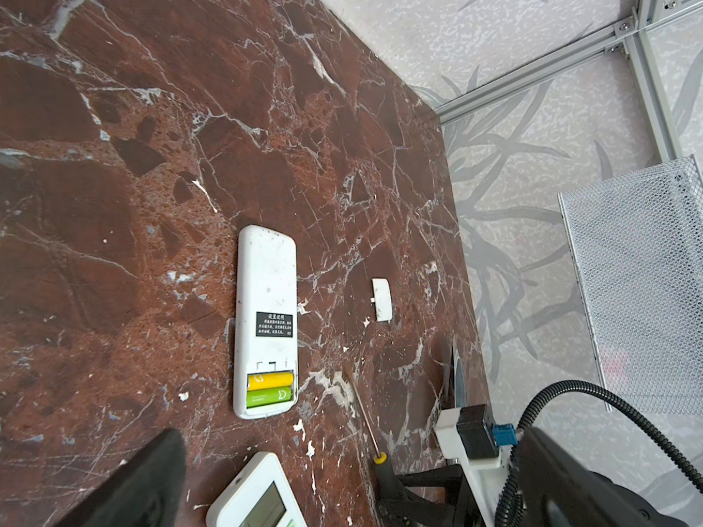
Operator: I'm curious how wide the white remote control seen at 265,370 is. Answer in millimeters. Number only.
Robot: 49
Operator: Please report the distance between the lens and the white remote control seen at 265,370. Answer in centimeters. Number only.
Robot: 26.1
